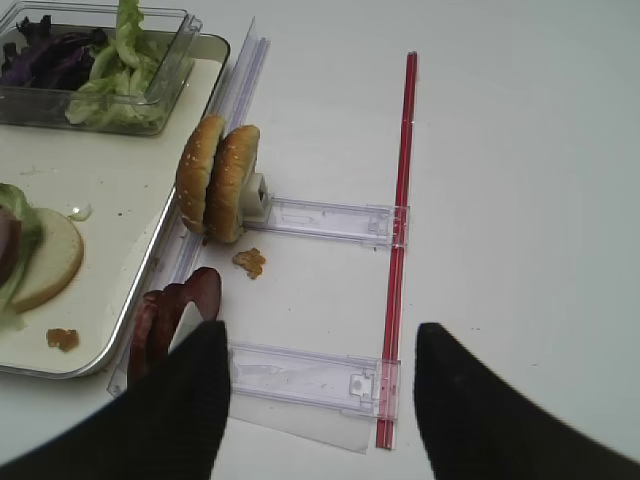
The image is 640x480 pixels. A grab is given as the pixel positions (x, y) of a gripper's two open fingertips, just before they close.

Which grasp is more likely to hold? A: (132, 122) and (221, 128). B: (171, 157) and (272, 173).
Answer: B

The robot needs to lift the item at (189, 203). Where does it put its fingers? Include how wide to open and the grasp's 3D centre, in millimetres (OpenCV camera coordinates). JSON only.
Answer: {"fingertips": [[177, 162], [262, 175]], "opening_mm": 64, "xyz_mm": [-74, -40, 350]}

